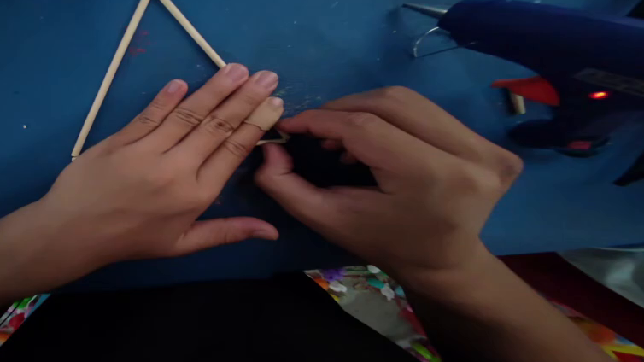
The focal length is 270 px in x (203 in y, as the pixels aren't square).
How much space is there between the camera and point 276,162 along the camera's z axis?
6.66 inches

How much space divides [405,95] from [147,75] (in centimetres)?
13.1

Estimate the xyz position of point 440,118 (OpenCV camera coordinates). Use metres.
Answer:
(0.046, -0.037, 0.155)

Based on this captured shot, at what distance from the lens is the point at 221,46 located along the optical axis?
142 millimetres

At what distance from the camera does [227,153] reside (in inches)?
5.97

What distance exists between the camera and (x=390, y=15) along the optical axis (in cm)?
18.2

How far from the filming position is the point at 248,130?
15.7cm

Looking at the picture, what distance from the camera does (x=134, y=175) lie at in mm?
115

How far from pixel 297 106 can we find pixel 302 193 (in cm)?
7.1

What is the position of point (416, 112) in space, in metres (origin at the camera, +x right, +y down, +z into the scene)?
(0.038, -0.041, 0.151)

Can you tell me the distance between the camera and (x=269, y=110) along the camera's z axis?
16.2 centimetres

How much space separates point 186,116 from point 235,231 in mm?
94

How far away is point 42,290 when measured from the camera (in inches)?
4.35

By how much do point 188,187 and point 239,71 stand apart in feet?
0.297

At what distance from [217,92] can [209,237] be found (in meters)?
0.111

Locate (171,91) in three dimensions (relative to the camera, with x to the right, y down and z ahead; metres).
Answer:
(-0.073, -0.064, 0.130)

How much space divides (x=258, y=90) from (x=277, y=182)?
71mm

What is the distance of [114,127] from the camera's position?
0.133 meters
